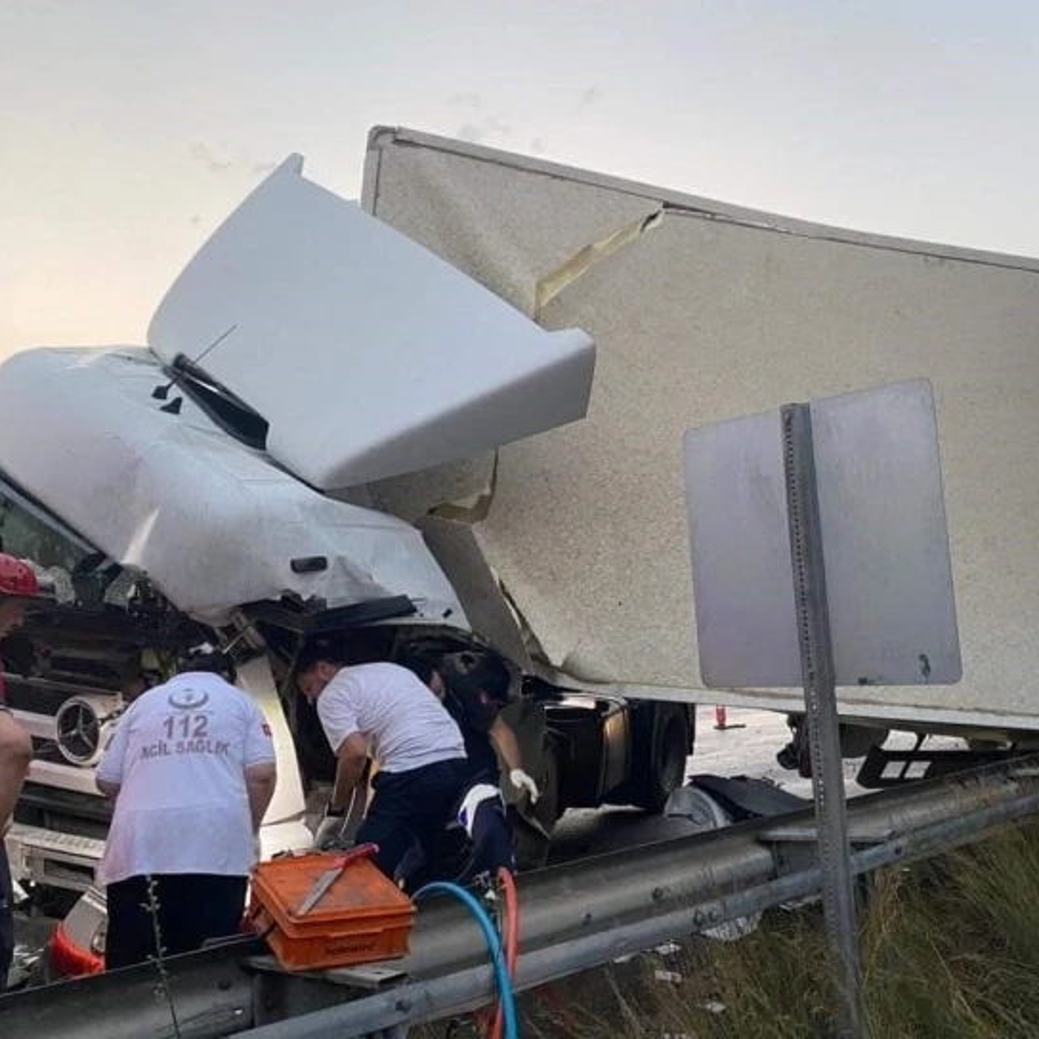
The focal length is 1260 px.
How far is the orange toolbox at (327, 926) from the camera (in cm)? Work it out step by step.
Opposite edges: (248, 909), (415, 909)
Real size ≈ 32.6 cm
Apparent size = 415 - 248 = 167 px
Distance = focal length * real size / apparent size = 1260 * 32.6 / 167 = 246.0 cm
